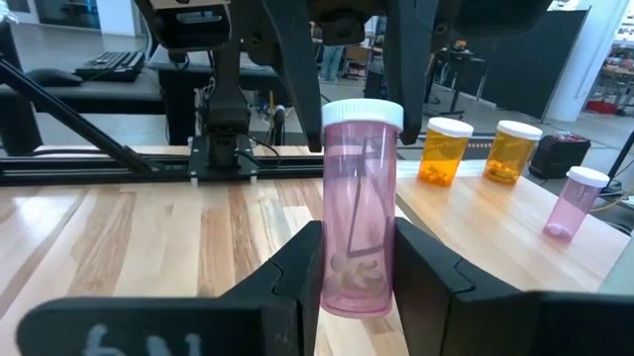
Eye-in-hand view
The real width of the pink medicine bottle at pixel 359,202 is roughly 0.023 metres.
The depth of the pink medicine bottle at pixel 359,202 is 0.102 metres.
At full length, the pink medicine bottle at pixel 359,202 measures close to 0.069 metres.
